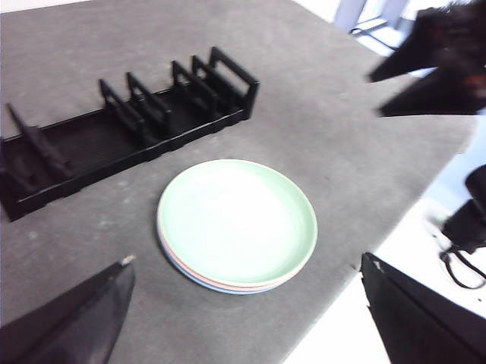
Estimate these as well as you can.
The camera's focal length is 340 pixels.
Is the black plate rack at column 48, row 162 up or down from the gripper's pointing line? Down
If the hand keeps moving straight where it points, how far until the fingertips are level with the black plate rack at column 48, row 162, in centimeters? 32.6 cm
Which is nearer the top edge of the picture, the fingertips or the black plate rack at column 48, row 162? The black plate rack at column 48, row 162
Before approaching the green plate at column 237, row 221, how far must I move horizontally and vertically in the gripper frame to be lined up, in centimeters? 1.7 cm left and 14.7 cm down
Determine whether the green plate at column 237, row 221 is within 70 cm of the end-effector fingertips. Yes
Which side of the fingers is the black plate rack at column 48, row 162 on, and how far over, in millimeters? 262 mm left
